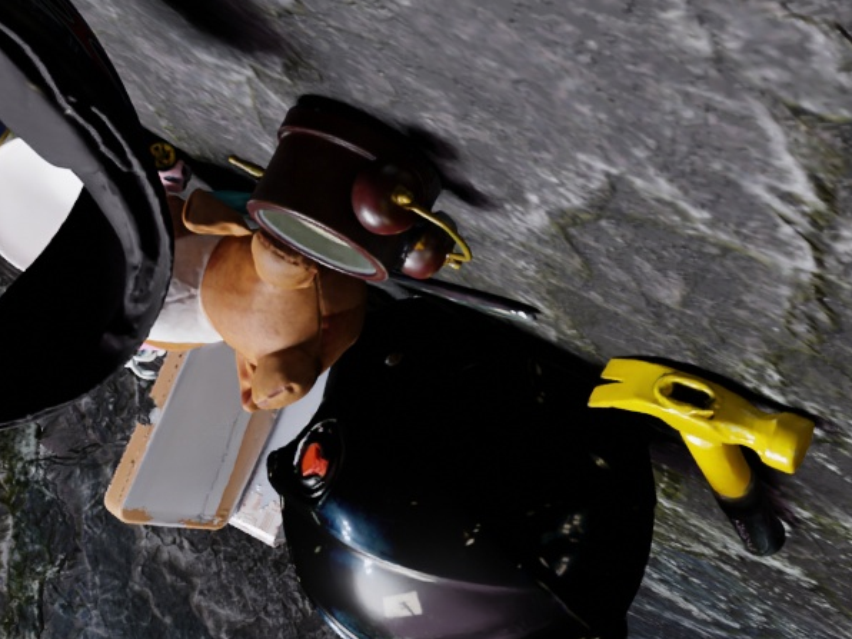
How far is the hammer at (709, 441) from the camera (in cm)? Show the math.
Edge pixels: (590, 394), (794, 473)
Physical span parallel to the image plane ≈ 13.5 cm
Span in pixels = sqrt((794 - 590)^2 + (473 - 394)^2) = 219 px
Focal length ≈ 1310 px
Distance from the camera = focal length * physical span / span in pixels = 1310 * 13.5 / 219 = 80.8 cm
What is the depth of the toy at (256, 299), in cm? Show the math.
Edge pixels: (168, 200), (365, 316)
Physical span parallel to the image plane ≈ 14.3 cm
Span in pixels = sqrt((365 - 168)^2 + (316 - 200)^2) = 229 px
Distance from the camera = focal length * physical span / span in pixels = 1310 * 14.3 / 229 = 81.8 cm
